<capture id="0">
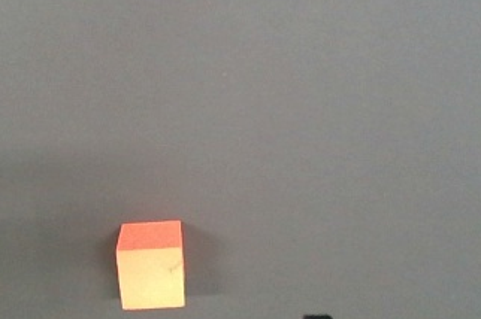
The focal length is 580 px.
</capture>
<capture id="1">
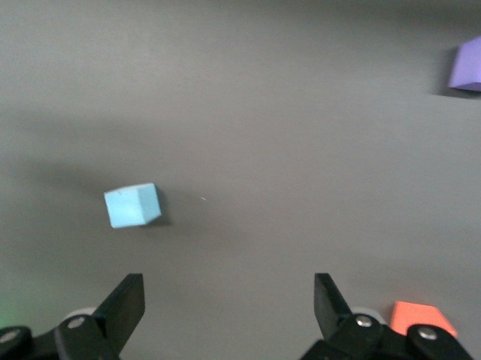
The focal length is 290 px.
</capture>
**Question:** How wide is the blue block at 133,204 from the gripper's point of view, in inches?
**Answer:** About 3.3 inches, judging by the image.

